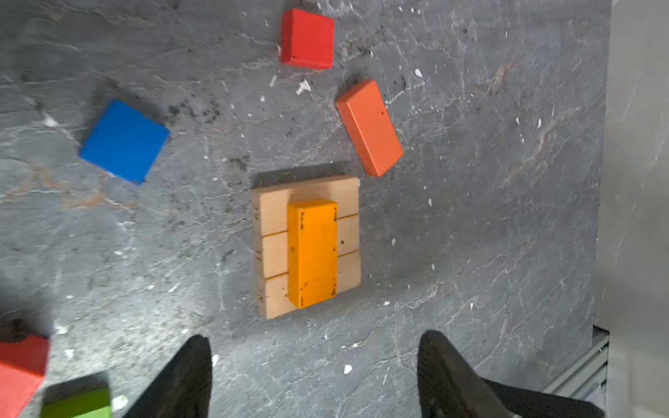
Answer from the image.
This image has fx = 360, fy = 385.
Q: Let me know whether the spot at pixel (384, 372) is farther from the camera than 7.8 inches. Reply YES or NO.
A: YES
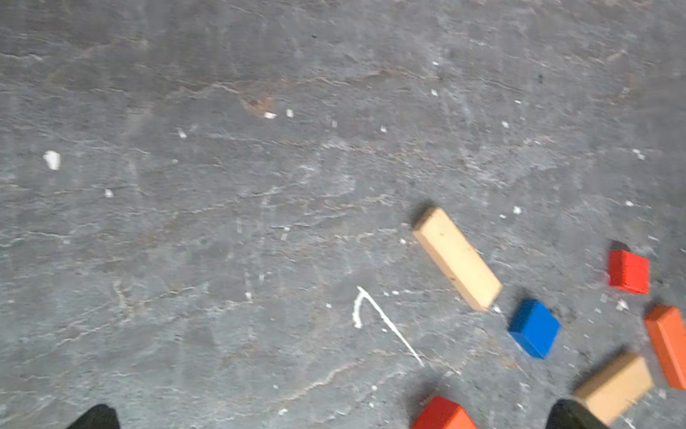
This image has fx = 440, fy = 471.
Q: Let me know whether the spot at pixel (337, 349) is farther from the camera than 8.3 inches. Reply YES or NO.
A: YES
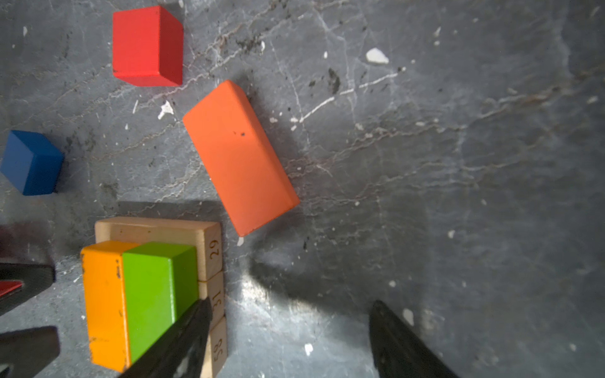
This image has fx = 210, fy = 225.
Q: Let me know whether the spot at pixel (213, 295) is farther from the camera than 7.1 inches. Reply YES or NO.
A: NO
